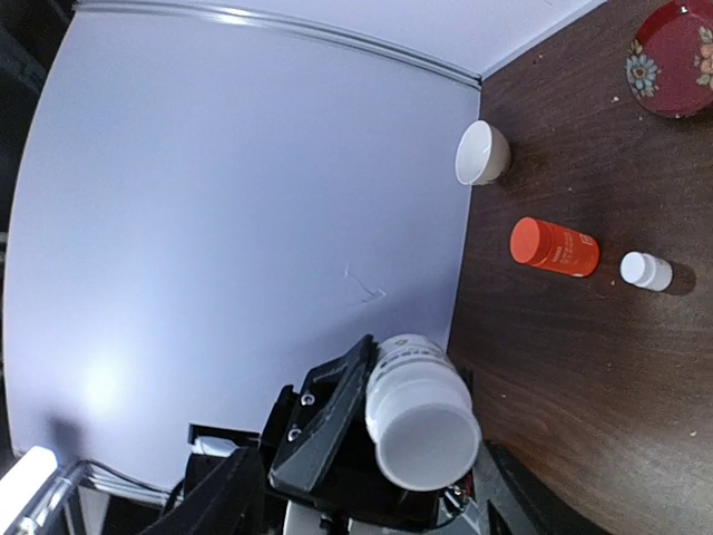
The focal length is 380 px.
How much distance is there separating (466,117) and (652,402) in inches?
27.15

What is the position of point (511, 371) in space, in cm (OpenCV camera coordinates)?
(22.3, 15.9, 51.9)

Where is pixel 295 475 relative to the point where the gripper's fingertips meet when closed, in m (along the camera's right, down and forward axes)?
(-0.031, 0.039, 0.056)

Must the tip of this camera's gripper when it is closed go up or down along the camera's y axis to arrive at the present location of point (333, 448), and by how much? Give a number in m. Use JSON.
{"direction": "down", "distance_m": 0.020}

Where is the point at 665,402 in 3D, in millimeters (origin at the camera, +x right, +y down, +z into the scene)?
(298, 136, 270)

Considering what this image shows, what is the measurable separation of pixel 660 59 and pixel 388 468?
19.46 inches

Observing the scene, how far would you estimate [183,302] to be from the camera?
0.64 metres

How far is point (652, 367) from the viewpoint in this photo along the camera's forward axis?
0.974ft

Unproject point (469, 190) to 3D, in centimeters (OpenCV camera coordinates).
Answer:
(23.3, -16.1, 78.7)

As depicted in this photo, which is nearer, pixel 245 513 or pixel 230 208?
pixel 245 513

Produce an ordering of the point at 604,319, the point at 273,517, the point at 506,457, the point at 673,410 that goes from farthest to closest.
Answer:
1. the point at 604,319
2. the point at 673,410
3. the point at 273,517
4. the point at 506,457

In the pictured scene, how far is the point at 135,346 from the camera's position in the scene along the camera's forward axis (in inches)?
24.31

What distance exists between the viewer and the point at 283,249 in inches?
27.26

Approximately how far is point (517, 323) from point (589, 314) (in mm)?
141

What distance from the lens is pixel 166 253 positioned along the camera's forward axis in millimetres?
633

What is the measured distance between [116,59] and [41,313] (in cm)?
53.7

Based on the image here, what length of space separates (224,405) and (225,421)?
3.5cm

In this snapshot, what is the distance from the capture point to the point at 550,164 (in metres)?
0.50

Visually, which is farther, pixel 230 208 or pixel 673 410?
pixel 230 208

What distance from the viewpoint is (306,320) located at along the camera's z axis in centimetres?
70.6

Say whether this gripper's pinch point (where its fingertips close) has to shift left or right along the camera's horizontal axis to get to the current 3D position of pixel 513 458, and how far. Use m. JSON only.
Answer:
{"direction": "right", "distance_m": 0.035}

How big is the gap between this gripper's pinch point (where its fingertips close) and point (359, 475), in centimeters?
8.3

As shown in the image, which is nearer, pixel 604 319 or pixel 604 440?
pixel 604 440

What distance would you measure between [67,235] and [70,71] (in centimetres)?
35.3

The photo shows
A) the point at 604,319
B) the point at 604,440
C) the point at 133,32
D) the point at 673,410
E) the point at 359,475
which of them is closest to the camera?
the point at 359,475

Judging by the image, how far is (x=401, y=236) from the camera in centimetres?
75.2

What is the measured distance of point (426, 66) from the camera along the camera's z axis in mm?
742
